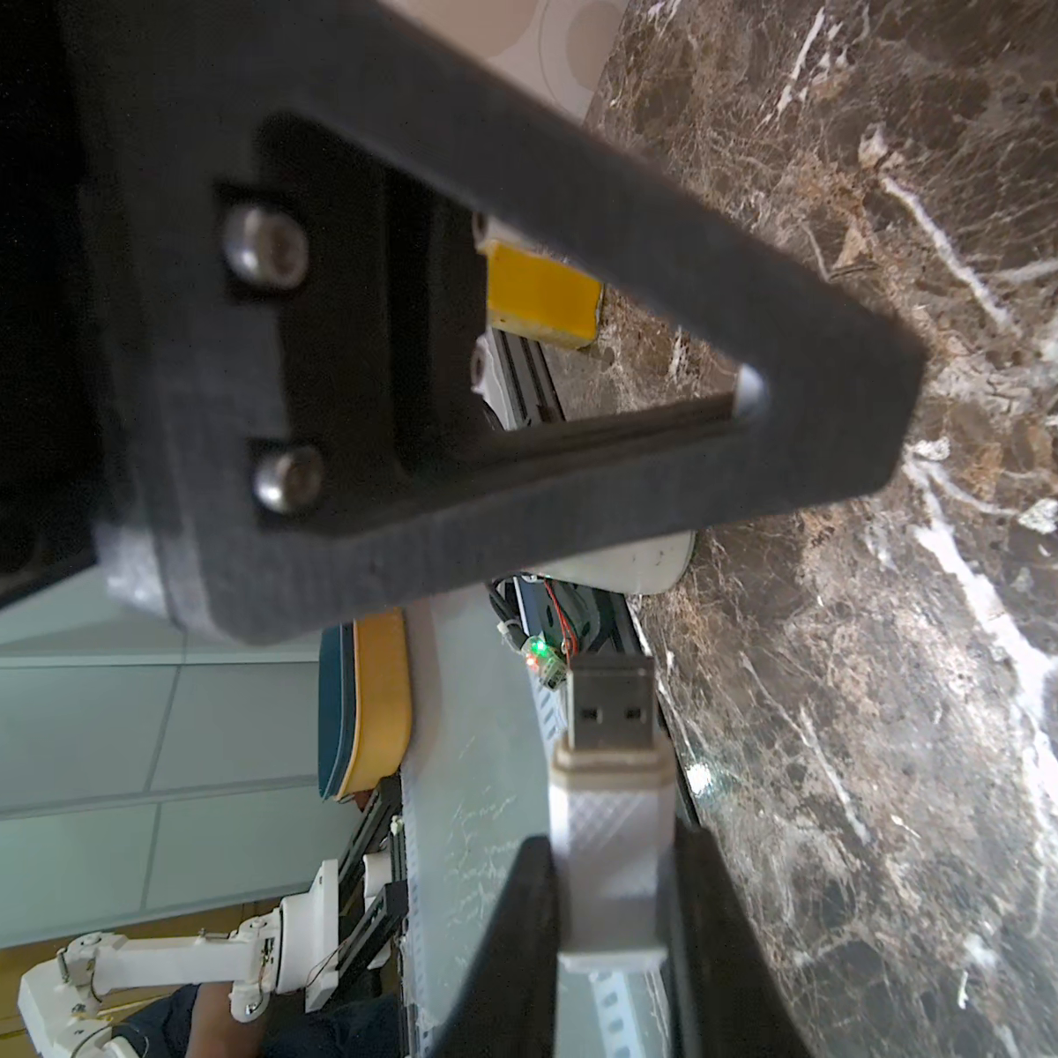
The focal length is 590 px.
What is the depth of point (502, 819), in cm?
45.5
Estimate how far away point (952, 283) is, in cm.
19.9
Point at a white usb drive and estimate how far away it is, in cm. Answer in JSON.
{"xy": [608, 816], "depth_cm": 8.5}
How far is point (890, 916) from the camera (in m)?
0.20
